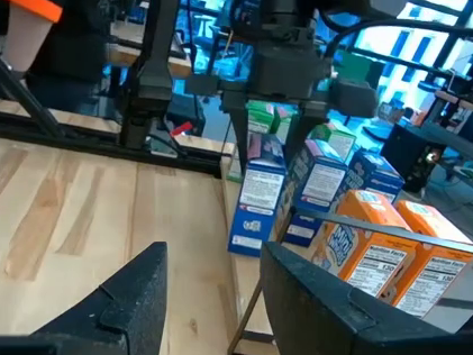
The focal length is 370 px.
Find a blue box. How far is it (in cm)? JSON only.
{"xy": [265, 172], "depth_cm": 36.4}
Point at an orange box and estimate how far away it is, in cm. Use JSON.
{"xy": [363, 256], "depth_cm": 32.6}
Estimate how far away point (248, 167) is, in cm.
36.4
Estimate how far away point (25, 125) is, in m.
0.670
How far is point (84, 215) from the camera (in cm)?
51.0
